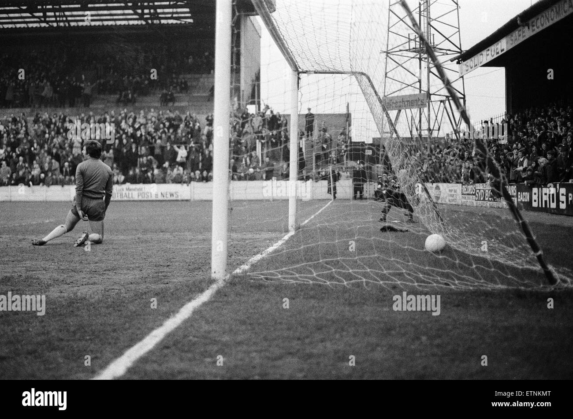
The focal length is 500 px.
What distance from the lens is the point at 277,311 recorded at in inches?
153

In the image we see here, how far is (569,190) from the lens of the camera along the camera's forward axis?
42.7ft

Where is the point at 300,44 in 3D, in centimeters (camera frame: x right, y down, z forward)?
(24, -283, 856)

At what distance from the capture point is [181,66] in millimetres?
36219

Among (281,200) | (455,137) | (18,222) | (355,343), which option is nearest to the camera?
(355,343)

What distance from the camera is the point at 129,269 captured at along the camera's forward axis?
20.1 feet

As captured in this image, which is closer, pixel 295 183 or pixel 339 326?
pixel 339 326

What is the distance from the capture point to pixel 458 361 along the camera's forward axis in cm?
280

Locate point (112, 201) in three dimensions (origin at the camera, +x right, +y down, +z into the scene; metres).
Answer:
(-9.23, -0.44, 26.38)

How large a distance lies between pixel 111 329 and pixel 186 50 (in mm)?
36313

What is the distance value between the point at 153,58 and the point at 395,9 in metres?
32.6

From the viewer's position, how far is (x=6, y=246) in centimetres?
862

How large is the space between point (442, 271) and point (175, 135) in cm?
2573

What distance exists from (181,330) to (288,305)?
948 millimetres

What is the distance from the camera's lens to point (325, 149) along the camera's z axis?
11.9 metres

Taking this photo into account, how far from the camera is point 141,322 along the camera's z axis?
12.0 feet

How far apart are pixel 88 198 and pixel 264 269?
389 cm

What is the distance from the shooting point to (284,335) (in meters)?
3.29

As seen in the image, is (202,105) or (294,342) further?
(202,105)

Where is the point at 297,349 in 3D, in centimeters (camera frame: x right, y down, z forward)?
(7, 85, 304)

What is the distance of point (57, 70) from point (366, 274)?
37684mm
